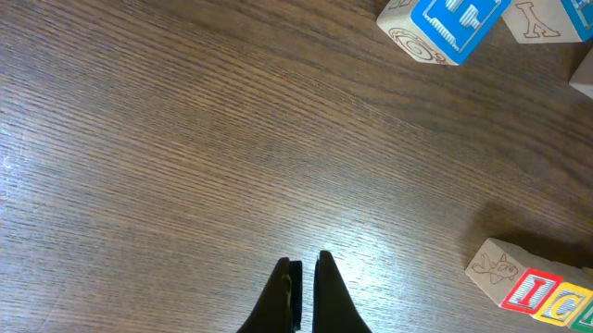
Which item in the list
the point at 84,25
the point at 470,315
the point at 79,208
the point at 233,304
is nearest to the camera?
the point at 84,25

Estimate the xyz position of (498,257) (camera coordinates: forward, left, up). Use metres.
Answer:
(0.181, -0.122, -0.055)

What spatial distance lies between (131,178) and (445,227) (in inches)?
6.98

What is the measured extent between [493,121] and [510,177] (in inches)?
1.58

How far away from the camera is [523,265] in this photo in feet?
0.556

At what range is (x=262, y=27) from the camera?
0.419ft

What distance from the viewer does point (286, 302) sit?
6.8 cm

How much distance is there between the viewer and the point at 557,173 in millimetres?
182

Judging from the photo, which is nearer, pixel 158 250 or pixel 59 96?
pixel 59 96

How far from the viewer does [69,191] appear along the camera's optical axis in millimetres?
139

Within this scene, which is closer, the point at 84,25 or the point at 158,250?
the point at 84,25

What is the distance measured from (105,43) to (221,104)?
0.051 meters

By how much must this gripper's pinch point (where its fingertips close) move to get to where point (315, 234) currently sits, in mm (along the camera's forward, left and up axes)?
(75, -11, -4)

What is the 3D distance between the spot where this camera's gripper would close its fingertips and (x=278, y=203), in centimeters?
6.6

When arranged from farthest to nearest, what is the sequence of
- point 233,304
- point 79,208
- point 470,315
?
point 470,315 → point 233,304 → point 79,208

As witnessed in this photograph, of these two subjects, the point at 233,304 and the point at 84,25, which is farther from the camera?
the point at 233,304

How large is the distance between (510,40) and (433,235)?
4.46 inches

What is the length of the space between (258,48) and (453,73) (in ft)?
0.318

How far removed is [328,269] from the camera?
0.273ft

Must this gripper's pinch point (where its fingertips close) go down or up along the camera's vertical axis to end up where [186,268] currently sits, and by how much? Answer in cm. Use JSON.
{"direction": "down", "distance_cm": 2.2}

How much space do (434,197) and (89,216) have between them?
0.601ft

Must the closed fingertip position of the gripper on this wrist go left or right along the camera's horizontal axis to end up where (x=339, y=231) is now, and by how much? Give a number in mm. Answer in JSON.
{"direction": "right", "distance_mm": 25}

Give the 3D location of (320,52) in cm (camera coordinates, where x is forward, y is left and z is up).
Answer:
(13.5, -1.0, 5.2)

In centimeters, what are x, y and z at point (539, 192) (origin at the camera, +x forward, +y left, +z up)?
(18.5, -15.1, -1.6)

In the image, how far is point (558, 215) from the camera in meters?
0.195

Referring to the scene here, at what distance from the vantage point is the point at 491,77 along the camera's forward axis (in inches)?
6.01

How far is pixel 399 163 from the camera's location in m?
0.162
